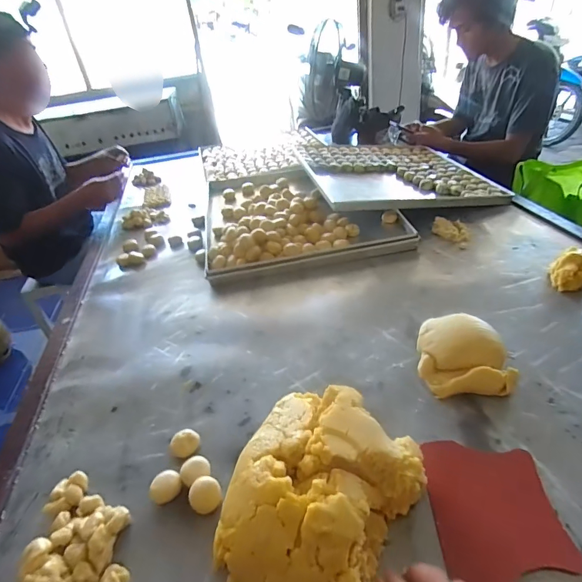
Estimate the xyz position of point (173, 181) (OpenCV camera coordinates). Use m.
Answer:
(-0.418, -0.391, 1.428)

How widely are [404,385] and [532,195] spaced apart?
0.980 metres

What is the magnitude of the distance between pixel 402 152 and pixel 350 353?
92.2cm

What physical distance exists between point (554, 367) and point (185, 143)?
2587 millimetres

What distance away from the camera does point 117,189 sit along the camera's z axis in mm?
1269

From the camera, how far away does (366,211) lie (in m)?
1.018

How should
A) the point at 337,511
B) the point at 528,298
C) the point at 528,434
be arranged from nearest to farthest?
the point at 337,511, the point at 528,434, the point at 528,298

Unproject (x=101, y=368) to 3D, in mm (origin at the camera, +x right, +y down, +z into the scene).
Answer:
(-345, 142, 731)

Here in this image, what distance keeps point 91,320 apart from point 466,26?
4.971 ft

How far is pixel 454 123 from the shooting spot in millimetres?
1584

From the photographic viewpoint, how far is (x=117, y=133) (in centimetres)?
244.9

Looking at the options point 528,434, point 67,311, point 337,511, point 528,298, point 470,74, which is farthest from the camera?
point 470,74

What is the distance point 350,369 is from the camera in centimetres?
65.4

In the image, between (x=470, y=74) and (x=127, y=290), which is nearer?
(x=127, y=290)

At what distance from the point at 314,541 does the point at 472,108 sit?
158.6 cm

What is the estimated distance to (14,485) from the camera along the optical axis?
1.830 feet

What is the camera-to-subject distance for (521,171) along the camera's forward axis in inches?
50.26

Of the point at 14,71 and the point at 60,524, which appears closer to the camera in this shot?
the point at 60,524

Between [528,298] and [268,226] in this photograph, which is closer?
[528,298]

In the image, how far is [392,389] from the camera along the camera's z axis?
0.610 meters

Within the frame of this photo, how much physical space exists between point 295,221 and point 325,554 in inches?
29.64

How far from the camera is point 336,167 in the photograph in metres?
1.207

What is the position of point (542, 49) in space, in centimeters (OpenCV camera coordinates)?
(78.9, -75.8, 125.7)
